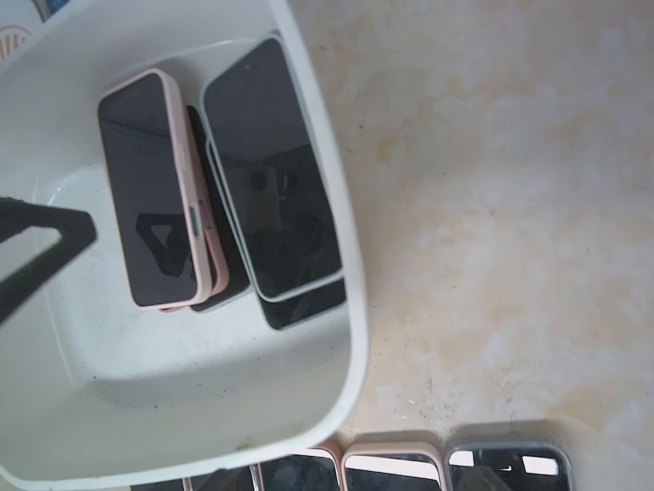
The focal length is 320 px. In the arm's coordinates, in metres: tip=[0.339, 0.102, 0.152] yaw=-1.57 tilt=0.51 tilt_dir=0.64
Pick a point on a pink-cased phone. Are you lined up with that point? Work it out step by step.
Pink-cased phone: pixel (194, 195)
Spot straight below the gripper: (414, 352)
Offset right in the image ≈ -0.145 m
Offset up in the image ≈ 0.099 m
Image right, in the arm's axes = (cos(yaw), sin(yaw)) = (cos(-1.57), sin(-1.57)) = (0.001, -1.000)
Image up, in the arm's axes = (-sin(yaw), cos(yaw)) = (1.000, 0.001)
Move = offset right * image right + offset up * image up = -0.145 * (0.001, -1.000) + 0.099 * (1.000, 0.001) = (0.099, 0.145) m
Goal = tip + move = (0.339, 0.102) + (0.099, 0.145) = (0.438, 0.247) m
Distance to move = sqrt(0.099^2 + 0.145^2) = 0.176 m
Lined up (within 0.02 m)? 0.176 >= 0.02, so no
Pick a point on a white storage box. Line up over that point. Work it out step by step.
White storage box: pixel (112, 395)
Spot straight below the gripper: (414, 352)
Offset right in the image ≈ -0.291 m
Offset up in the image ≈ -0.065 m
Image right, in the arm's axes = (cos(yaw), sin(yaw)) = (cos(-1.57), sin(-1.57)) = (0.001, -1.000)
Image up, in the arm's axes = (-sin(yaw), cos(yaw)) = (1.000, 0.001)
Move = offset right * image right + offset up * image up = -0.291 * (0.001, -1.000) + (-0.065) * (1.000, 0.001) = (-0.065, 0.291) m
Goal = tip + move = (0.339, 0.102) + (-0.065, 0.291) = (0.274, 0.393) m
Distance to move = sqrt((-0.065)^2 + 0.291^2) = 0.298 m
Lined up to begin with (within 0.02 m)? 0.298 >= 0.02, so no
